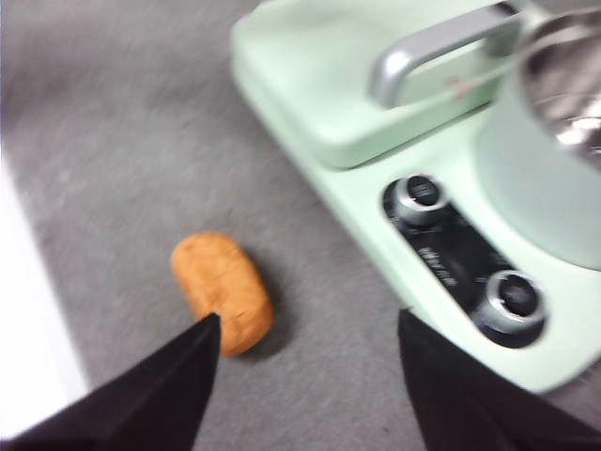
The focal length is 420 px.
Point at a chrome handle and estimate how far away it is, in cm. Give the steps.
Pixel: (495, 23)
Edge pixels: (370, 85), (520, 16)
Size in the image = √((520 − 370)² + (85 − 16)²) = 165 px
True size ≈ 12.1 cm
Depth = focal length × true size ÷ size in the image = 420 × 12.1 ÷ 165 = 30.8 cm
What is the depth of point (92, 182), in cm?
37.2
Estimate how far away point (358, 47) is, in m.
0.339
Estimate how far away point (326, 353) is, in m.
0.301
